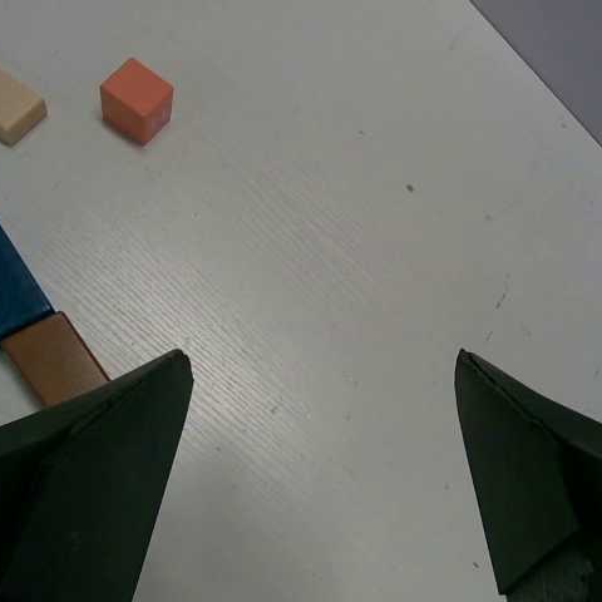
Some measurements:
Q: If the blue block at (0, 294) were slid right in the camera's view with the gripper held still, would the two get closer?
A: yes
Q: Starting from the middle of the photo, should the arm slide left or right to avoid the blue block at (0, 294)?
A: right
